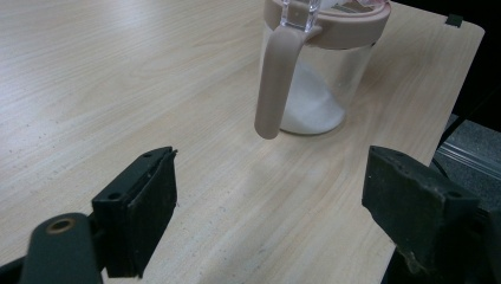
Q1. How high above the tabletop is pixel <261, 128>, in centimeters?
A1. 3.1 cm

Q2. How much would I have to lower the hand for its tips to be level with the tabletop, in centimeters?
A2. 5.7 cm

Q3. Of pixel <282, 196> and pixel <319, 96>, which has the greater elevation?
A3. Pixel <319, 96>

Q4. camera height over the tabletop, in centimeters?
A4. 14.4 cm

